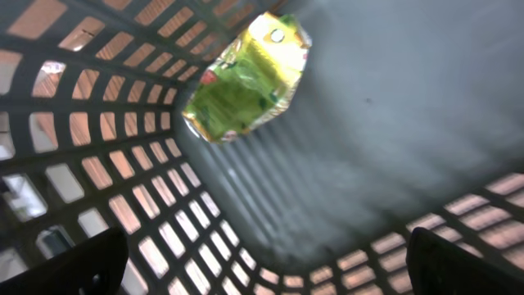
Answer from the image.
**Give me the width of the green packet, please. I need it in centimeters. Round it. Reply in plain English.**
8 centimeters, roughly.

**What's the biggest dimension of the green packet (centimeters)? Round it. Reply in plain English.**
I make the green packet about 12 centimeters.

